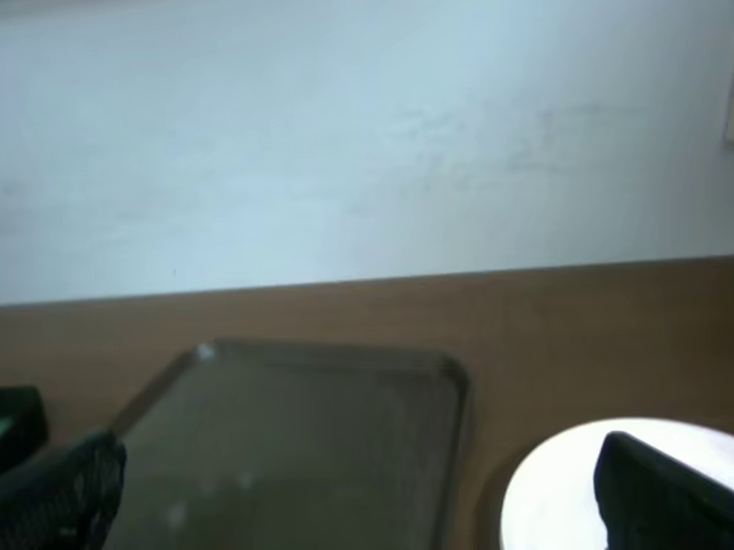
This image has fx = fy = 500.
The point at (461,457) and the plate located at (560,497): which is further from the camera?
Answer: point at (461,457)
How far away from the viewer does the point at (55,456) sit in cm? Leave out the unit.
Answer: 7.6
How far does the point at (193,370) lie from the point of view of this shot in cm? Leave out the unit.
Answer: 51.2
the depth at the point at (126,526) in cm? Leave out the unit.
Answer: 33.9
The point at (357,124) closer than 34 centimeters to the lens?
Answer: No.
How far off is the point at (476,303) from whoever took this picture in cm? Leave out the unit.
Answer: 57.9
